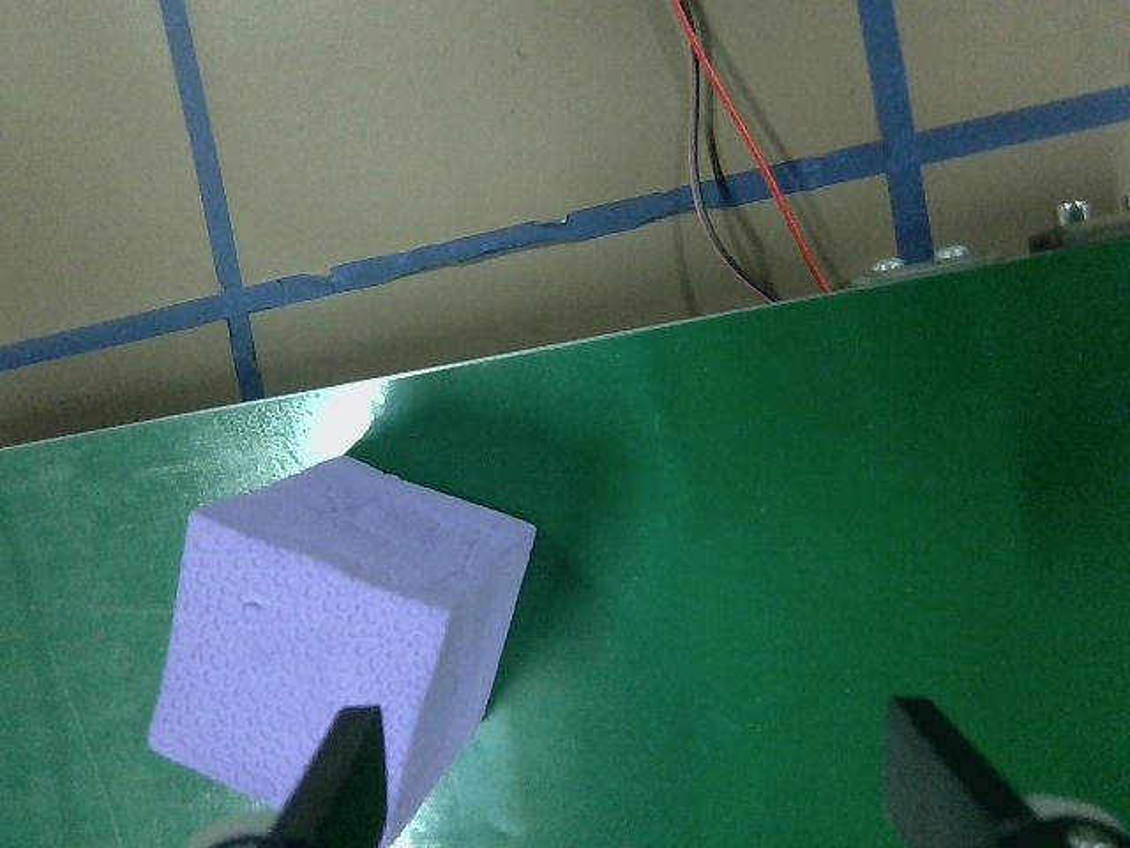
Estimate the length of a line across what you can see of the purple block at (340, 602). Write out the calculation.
True span ≈ 8.3 cm
Opposite edges: (271, 802), (386, 474)
Apparent span = √((386 - 271)² + (802 - 474)²) = 348 px
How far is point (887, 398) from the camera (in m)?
0.192
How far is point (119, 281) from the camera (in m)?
0.317
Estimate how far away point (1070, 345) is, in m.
0.182
